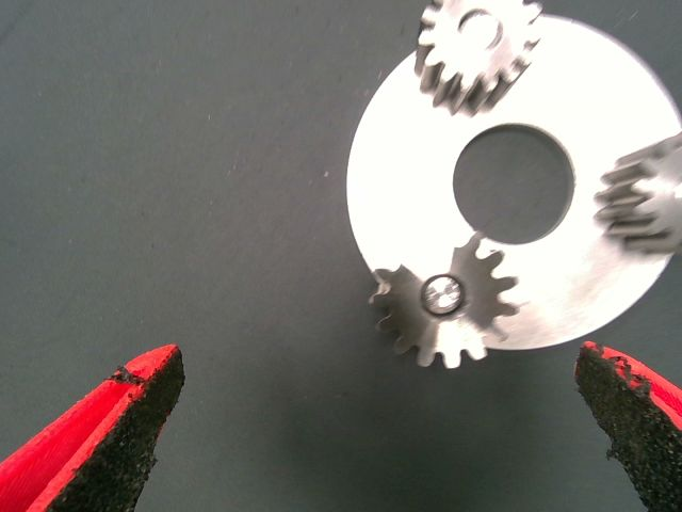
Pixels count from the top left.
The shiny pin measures 0.016 meters across.
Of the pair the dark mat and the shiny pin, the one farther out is the dark mat.
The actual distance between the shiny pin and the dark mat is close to 0.130 meters.
